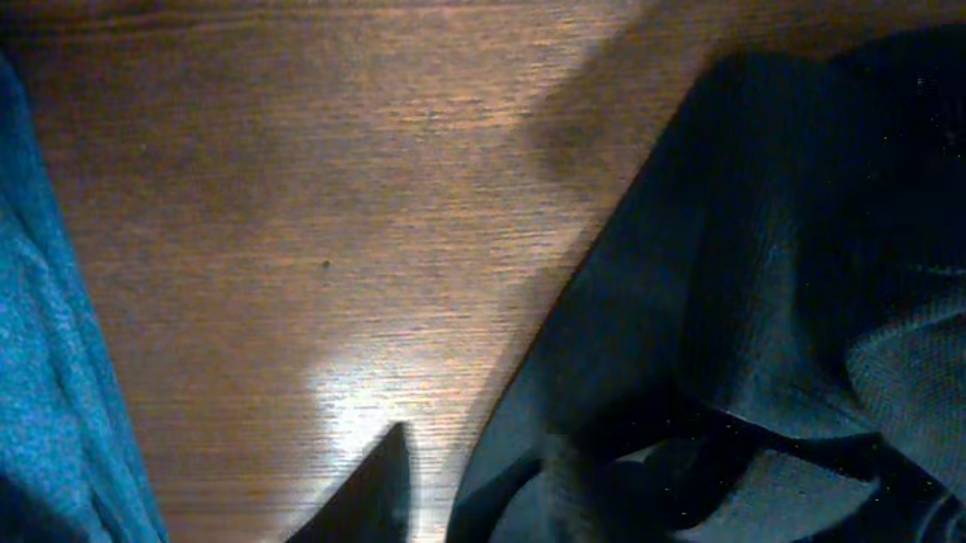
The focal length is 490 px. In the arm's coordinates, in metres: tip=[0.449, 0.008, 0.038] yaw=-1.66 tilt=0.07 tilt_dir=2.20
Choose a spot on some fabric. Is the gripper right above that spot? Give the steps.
Fabric: at (76, 492)
Where the gripper would land: (490, 317)
Error right in the picture ≈ -0.131 m
Error up in the picture ≈ -0.063 m
Picture right, in the arm's axes = (cos(yaw), sin(yaw)) = (cos(-1.66), sin(-1.66)) = (-0.089, -0.996)
Picture up, in the arm's axes = (-sin(yaw), cos(yaw)) = (0.996, -0.089)
Move = error right * picture right + error up * picture up = -0.131 * (-0.089, -0.996) + (-0.063) * (0.996, -0.089) = (-0.051, 0.136) m
Target = tip + move = (0.449, 0.008) + (-0.051, 0.136) = (0.398, 0.144) m
Distance to move = sqrt((-0.051)^2 + 0.136^2) = 0.145 m
Lined up (within 0.02 m)? 0.145 >= 0.02, so no
